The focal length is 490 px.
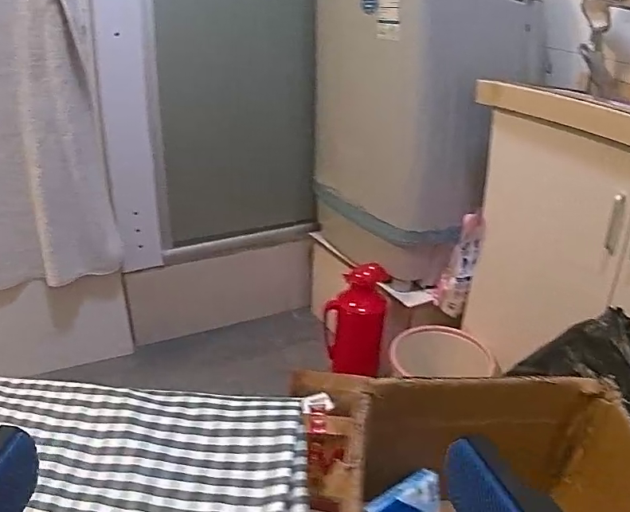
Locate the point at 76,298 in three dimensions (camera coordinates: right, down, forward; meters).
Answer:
(-0.644, 0.110, 1.225)

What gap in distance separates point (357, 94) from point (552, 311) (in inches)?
26.02

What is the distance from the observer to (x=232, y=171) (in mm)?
1366

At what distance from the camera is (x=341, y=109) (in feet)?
4.020

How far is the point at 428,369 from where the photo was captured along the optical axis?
1.082m

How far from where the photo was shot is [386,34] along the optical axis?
0.988 metres

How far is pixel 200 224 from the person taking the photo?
4.542 ft

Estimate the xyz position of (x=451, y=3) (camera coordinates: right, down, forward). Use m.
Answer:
(0.301, -0.527, 0.911)

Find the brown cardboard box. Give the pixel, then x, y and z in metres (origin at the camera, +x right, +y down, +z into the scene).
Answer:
[547,416], at (0.204, 0.132, 0.373)

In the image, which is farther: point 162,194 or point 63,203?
point 162,194

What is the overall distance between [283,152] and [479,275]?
669 mm

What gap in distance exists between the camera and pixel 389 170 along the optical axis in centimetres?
110.6

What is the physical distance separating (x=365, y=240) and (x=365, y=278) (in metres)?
0.185

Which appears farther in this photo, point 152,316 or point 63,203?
point 152,316

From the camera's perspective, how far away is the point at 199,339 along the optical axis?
4.779ft

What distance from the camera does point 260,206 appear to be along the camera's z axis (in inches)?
56.95

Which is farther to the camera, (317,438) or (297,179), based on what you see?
(297,179)

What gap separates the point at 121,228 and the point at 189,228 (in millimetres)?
202
